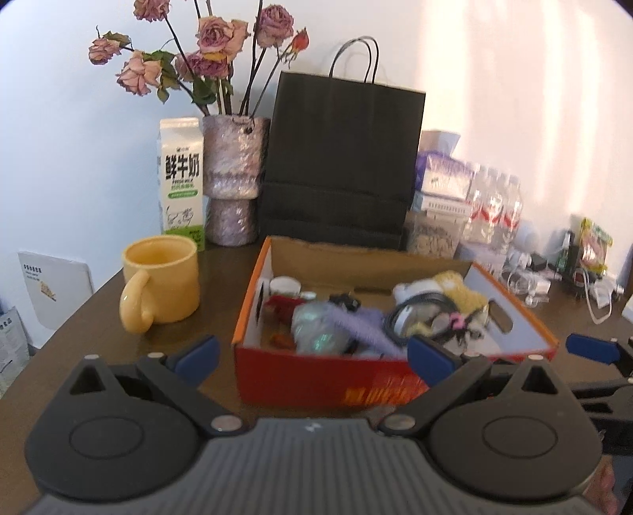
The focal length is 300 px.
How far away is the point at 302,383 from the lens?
0.717 ft

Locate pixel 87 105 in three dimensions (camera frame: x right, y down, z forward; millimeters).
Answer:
(-589, -411, 511)

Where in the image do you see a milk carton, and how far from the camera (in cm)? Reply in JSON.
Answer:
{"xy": [182, 178], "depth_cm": 43.8}

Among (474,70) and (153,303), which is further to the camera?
(474,70)

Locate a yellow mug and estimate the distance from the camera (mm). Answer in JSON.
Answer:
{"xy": [162, 281], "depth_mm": 293}

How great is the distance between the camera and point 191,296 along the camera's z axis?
1.092 ft

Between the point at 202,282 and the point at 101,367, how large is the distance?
358 mm

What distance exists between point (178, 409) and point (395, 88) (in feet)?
1.70

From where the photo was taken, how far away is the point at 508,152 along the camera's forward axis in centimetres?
55.6

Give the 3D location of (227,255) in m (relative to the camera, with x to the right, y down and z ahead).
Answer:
(-0.154, -0.016, 0.509)

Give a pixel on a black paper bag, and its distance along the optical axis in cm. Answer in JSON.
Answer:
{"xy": [340, 159], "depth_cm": 47.8}

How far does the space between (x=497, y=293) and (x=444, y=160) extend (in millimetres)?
238

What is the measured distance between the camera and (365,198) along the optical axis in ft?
1.64

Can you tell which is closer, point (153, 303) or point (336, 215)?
point (153, 303)

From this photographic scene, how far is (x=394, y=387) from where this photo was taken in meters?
0.23

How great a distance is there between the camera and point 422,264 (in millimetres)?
429

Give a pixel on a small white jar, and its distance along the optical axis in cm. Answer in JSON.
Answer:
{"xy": [283, 285], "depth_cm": 40.0}

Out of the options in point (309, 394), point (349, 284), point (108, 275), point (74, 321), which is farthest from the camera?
point (108, 275)

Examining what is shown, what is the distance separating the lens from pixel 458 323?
280 mm

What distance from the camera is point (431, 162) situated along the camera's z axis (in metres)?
0.45

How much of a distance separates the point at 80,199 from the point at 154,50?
44.4 cm
